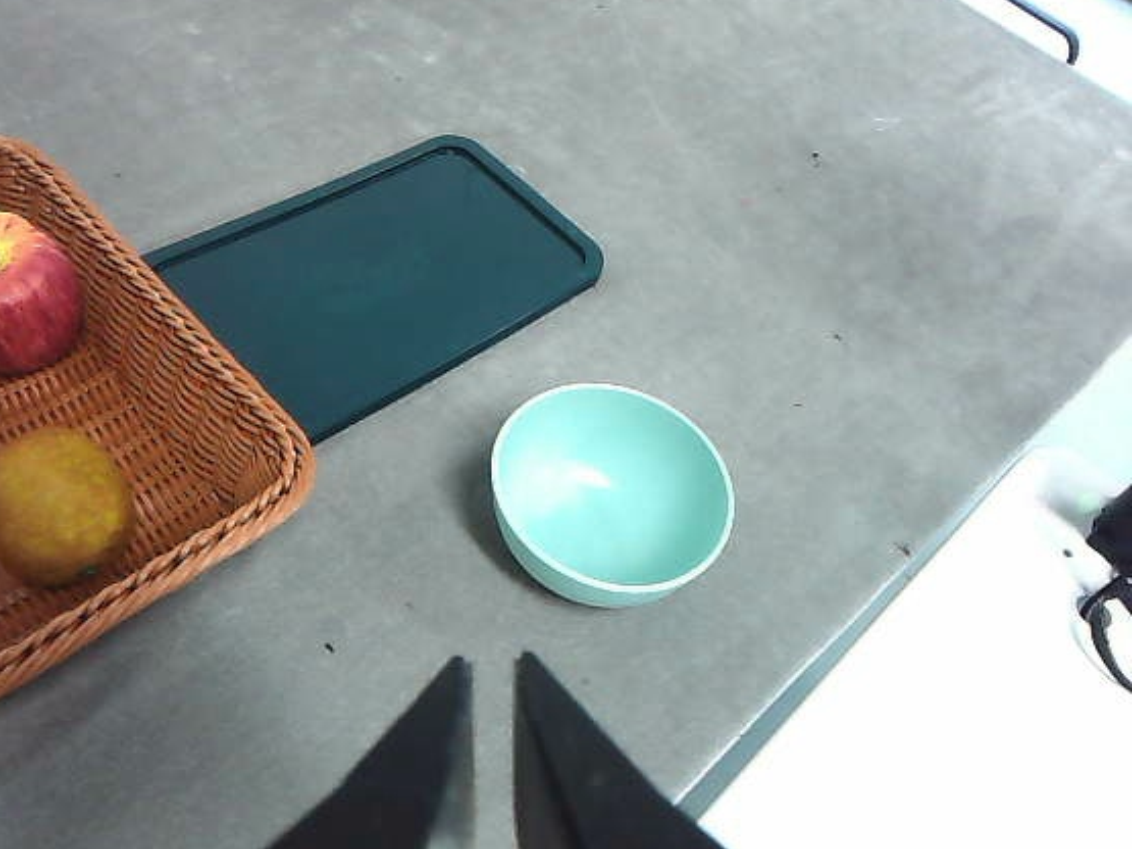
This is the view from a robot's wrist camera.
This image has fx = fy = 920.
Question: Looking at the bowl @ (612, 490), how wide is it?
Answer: 12.4 centimetres

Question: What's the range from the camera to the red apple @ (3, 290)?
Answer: 42.7 centimetres

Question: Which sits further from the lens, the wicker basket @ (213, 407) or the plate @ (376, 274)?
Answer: the plate

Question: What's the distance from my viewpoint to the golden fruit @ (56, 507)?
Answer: 38.8 centimetres

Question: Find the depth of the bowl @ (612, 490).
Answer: 51.1 centimetres

